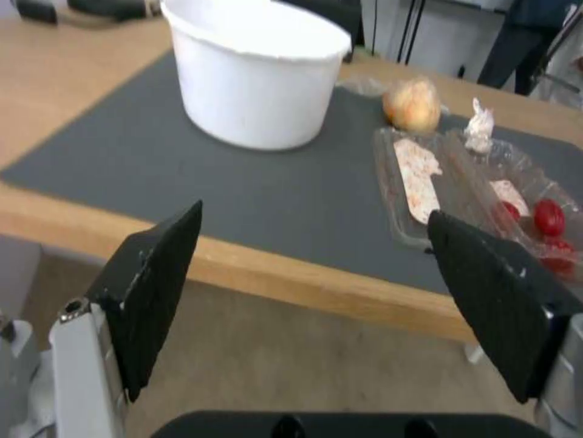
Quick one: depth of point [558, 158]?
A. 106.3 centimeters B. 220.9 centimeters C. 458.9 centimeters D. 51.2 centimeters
D
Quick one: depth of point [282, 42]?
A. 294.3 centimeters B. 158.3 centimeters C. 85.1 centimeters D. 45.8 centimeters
D
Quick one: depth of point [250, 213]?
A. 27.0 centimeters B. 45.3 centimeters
A
